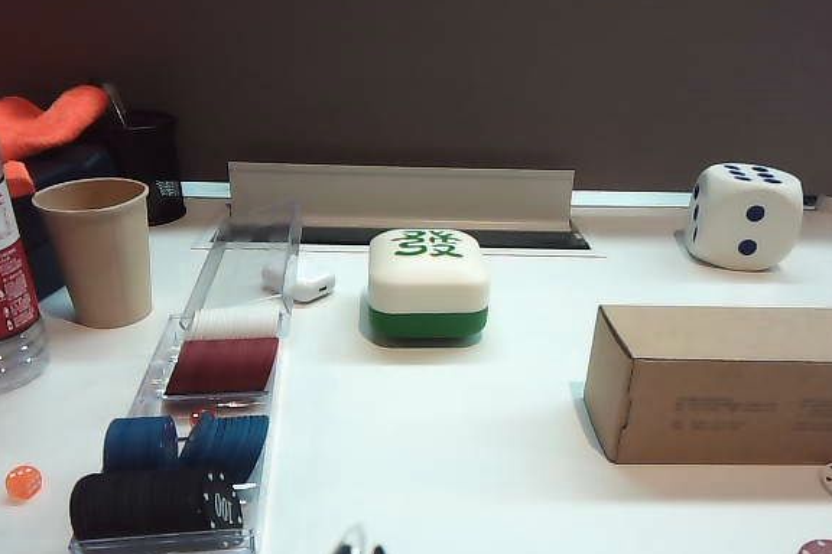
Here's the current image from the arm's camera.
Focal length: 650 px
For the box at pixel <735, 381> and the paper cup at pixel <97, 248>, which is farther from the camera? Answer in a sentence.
Checking the box at pixel <735, 381> against the paper cup at pixel <97, 248>, the farther from the camera turns out to be the paper cup.

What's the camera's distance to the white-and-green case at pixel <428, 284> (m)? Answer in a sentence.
Seen from the camera, the white-and-green case at pixel <428, 284> lies at a depth of 0.45 m.

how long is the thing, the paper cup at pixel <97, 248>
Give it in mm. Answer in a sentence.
Measured along its longest side, the paper cup at pixel <97, 248> is about 109 mm.

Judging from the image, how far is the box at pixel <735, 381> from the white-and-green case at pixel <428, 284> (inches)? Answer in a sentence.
The distance of the box at pixel <735, 381> from the white-and-green case at pixel <428, 284> is about 8 in.

